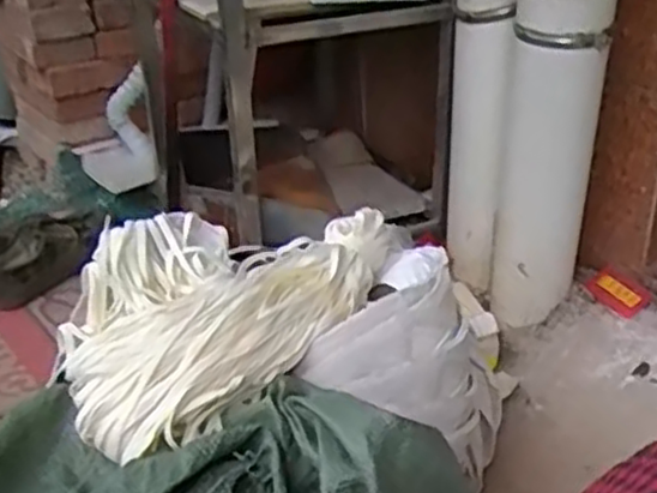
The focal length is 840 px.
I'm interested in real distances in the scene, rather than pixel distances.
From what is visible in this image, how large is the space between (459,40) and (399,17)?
122 millimetres

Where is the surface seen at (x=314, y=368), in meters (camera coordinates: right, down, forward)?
(-0.012, 0.111, 0.749)

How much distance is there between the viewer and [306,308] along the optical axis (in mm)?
785

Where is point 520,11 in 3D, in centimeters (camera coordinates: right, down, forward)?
(21.9, -26.6, 96.4)

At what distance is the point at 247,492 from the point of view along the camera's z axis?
2.065 feet

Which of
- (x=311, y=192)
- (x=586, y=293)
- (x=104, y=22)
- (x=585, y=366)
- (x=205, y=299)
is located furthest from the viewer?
(x=104, y=22)

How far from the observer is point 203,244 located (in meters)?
0.839

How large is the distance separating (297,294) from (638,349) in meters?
0.471

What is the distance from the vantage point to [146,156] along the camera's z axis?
59.25 inches

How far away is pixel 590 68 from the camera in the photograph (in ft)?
3.152

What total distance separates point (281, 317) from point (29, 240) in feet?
2.434

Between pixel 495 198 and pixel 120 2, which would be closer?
pixel 495 198

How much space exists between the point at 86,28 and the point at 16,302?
49.4 centimetres

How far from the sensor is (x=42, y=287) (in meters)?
1.349

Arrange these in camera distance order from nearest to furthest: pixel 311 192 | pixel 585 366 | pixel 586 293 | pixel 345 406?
pixel 345 406 < pixel 585 366 < pixel 586 293 < pixel 311 192

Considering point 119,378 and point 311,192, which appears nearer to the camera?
point 119,378

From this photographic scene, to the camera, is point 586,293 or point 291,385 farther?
point 586,293

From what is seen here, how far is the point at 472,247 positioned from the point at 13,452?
2.318 ft

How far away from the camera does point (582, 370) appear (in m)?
1.007

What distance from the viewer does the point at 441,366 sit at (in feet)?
2.427

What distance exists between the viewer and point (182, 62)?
150.7 cm

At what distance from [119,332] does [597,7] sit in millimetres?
616

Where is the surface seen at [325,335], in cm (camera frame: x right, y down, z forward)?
(-0.3, 8.1, 75.8)
